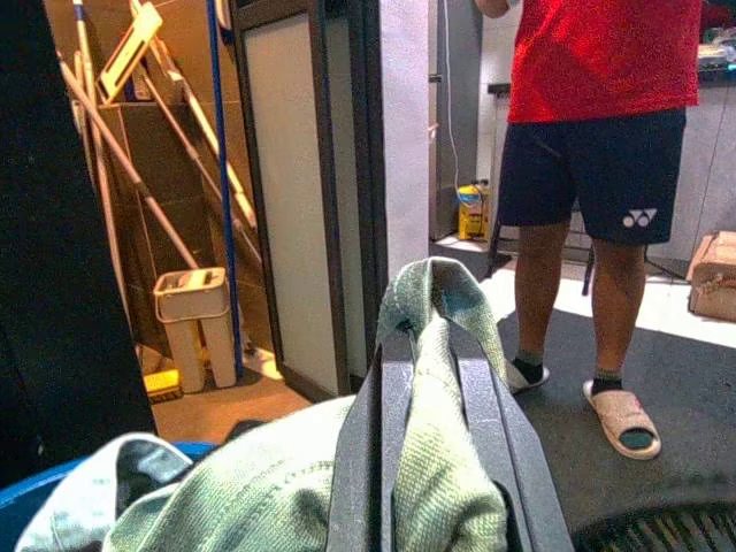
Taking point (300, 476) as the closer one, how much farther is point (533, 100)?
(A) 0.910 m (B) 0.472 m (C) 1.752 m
(A)
